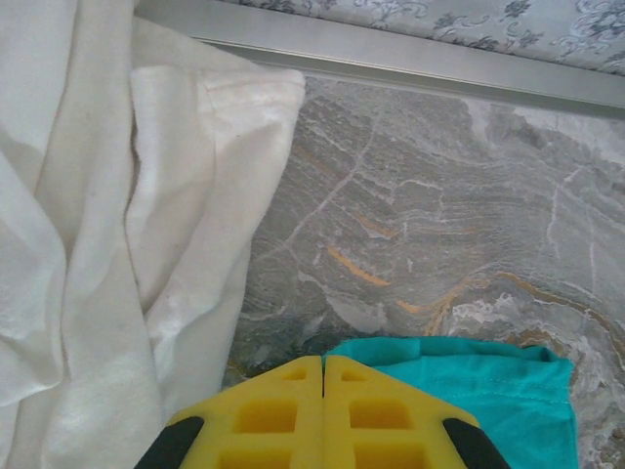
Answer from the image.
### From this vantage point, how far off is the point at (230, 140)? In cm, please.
around 13.8 centimetres

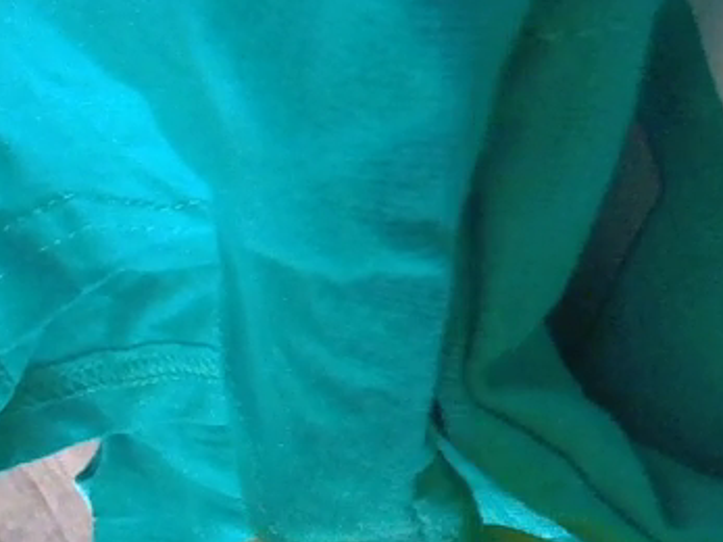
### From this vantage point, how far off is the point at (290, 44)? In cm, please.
around 6.2 centimetres

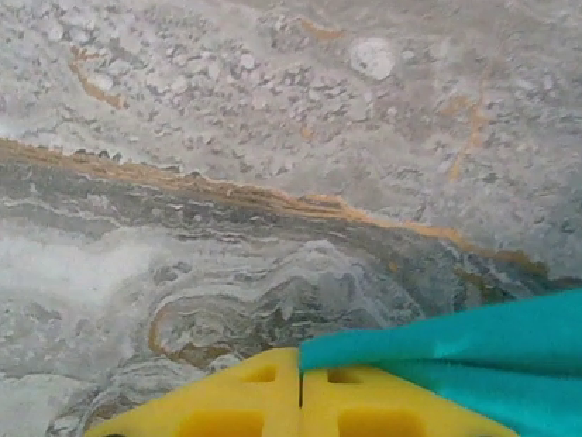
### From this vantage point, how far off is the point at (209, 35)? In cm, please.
around 12.1 centimetres

